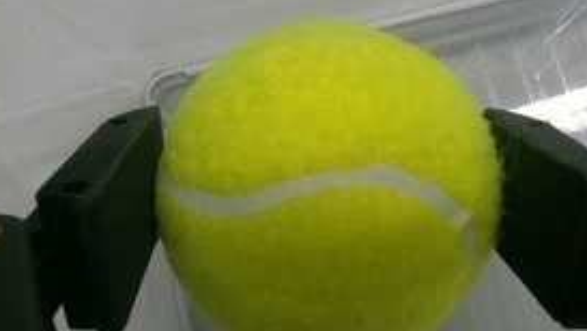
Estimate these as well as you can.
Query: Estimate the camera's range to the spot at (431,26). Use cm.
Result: Roughly 13.5 centimeters from the viewpoint.
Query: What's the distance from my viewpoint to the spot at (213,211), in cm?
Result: Looks like 8.3 centimeters.
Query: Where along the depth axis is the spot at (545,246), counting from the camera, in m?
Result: I'd estimate 0.084 meters.
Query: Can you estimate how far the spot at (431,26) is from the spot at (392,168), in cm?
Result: Just about 7.4 centimeters.
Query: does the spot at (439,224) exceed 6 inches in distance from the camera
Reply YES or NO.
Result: NO
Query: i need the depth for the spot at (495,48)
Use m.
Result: 0.132 meters.
